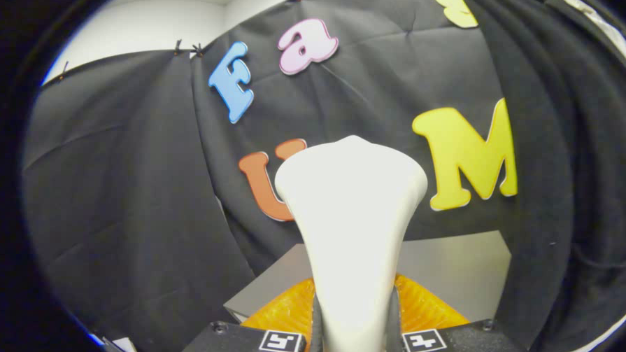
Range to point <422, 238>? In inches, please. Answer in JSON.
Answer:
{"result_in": 22.7}
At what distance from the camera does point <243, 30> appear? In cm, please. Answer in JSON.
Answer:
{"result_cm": 71.4}
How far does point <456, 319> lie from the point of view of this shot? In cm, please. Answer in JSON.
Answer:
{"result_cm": 6.3}
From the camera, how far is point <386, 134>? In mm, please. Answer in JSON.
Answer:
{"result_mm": 585}
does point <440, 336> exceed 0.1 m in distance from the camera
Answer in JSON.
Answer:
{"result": false}
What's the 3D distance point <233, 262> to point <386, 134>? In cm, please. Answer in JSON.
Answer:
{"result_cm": 83.2}
